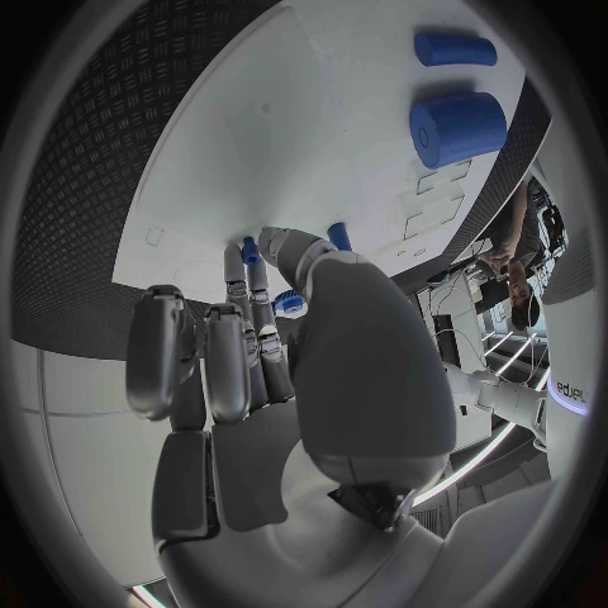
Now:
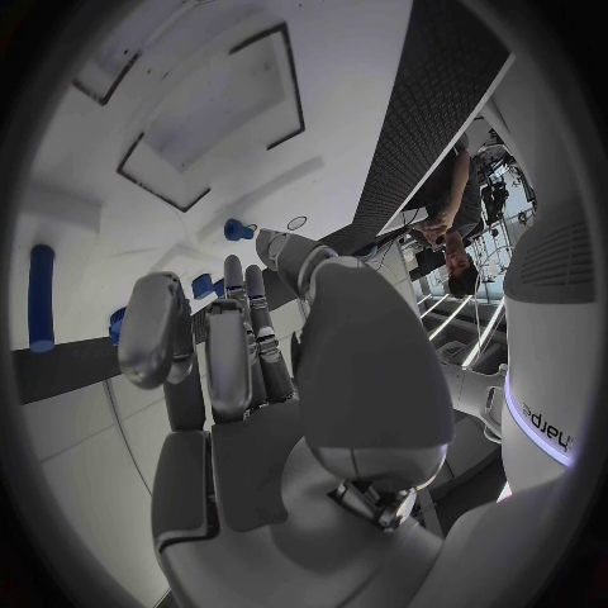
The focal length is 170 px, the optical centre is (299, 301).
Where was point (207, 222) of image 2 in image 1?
[387, 242]
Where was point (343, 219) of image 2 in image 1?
[437, 250]
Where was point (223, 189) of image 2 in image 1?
[406, 228]
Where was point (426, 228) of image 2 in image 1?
[491, 258]
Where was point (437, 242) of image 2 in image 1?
[501, 272]
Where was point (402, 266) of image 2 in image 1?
[468, 297]
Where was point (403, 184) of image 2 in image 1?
[476, 225]
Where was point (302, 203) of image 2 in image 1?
[425, 239]
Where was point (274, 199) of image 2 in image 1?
[417, 236]
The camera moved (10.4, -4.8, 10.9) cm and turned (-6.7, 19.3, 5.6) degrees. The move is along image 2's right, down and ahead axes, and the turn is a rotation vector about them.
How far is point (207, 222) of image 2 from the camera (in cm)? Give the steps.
Match in image 1: (387, 242)
Lens distortion: too large to triangulate
Estimated depth ≈ 10.9 cm
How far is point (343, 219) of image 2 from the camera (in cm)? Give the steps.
Match in image 1: (437, 250)
Lens distortion: too large to triangulate
Estimated depth ≈ 23.7 cm
